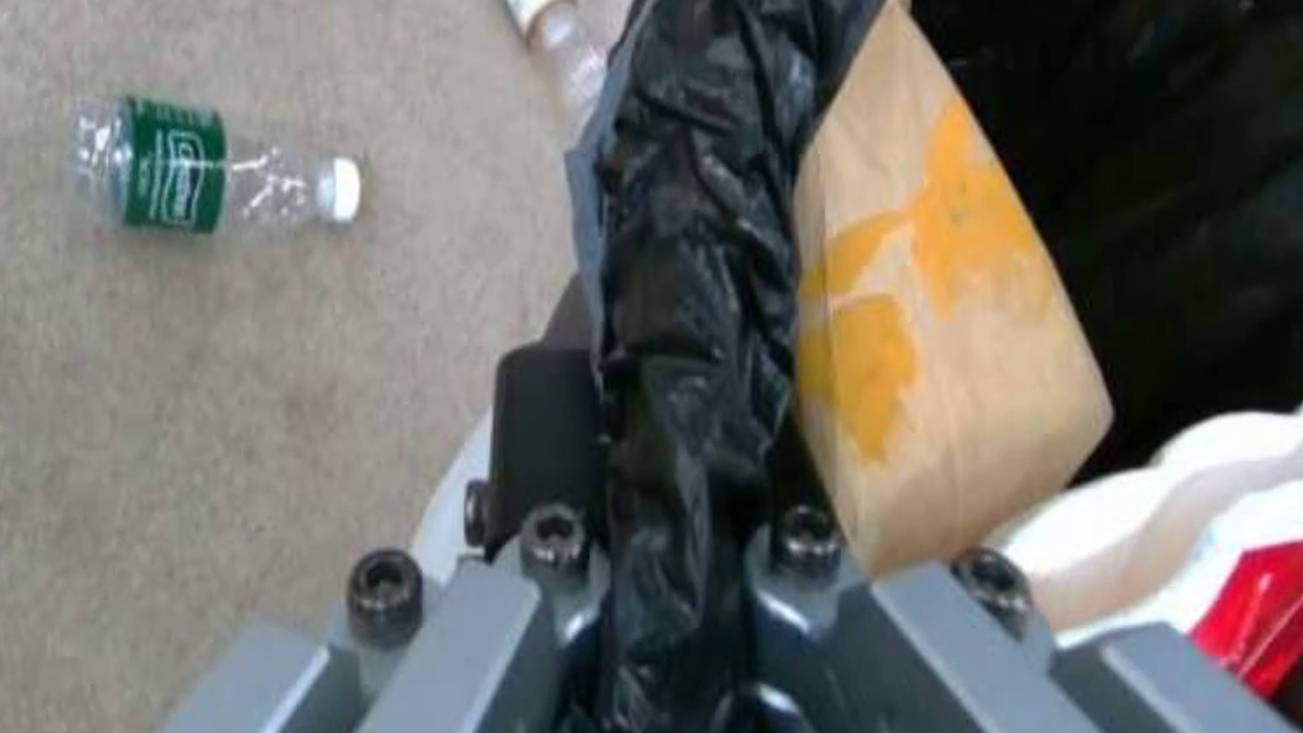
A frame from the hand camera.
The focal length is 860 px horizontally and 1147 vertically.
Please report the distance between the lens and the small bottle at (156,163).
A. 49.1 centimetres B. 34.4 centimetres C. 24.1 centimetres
A
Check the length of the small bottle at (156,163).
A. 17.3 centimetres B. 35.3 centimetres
A
